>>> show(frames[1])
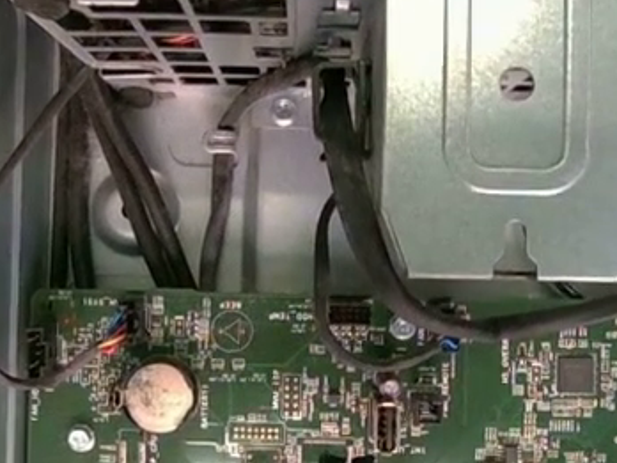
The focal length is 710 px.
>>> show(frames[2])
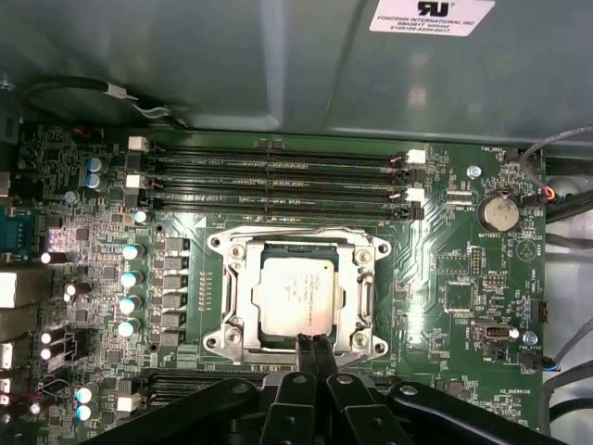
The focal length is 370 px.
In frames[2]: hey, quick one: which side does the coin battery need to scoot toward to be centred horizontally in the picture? left
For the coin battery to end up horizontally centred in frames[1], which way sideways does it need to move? right
